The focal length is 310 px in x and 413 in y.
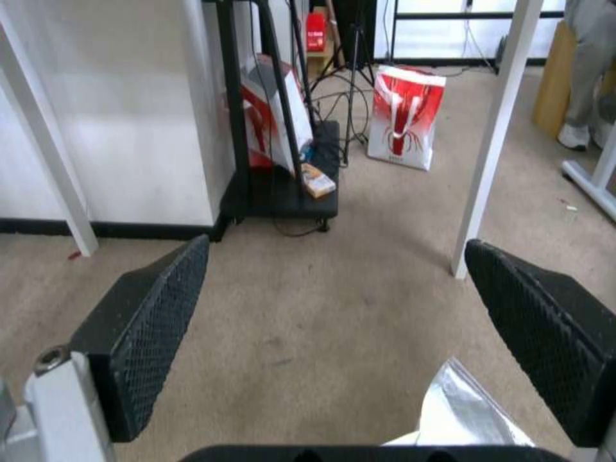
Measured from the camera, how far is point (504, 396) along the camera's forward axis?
69.4cm

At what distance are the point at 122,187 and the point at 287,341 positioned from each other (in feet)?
2.240

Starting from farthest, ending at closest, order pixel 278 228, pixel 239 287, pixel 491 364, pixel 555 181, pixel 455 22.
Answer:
pixel 455 22 → pixel 555 181 → pixel 278 228 → pixel 239 287 → pixel 491 364

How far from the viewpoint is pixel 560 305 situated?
7.9 cm

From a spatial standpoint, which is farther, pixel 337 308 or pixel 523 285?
pixel 337 308

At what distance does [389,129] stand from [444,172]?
0.292m

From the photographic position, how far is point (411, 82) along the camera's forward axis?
4.292ft

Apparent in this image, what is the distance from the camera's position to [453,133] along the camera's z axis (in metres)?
1.696

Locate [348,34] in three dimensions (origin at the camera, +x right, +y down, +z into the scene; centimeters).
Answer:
(32.3, -123.9, 257.5)

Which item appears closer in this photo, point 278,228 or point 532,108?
point 278,228

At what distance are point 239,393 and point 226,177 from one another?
2.125 feet

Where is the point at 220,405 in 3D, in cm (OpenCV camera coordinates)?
(-20.0, 29.1, 69.7)

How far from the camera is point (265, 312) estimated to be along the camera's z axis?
876 millimetres

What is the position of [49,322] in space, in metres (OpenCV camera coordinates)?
(-0.730, 0.188, 0.864)

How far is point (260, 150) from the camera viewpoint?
1.235 m

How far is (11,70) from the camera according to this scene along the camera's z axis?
2.583ft

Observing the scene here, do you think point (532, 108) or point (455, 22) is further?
point (455, 22)

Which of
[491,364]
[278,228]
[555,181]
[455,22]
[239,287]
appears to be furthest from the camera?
[455,22]

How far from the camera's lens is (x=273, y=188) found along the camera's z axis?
1.171 meters

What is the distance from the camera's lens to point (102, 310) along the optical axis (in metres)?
0.076

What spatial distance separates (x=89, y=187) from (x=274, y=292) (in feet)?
2.260

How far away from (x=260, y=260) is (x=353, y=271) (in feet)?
0.984

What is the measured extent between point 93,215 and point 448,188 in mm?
1367
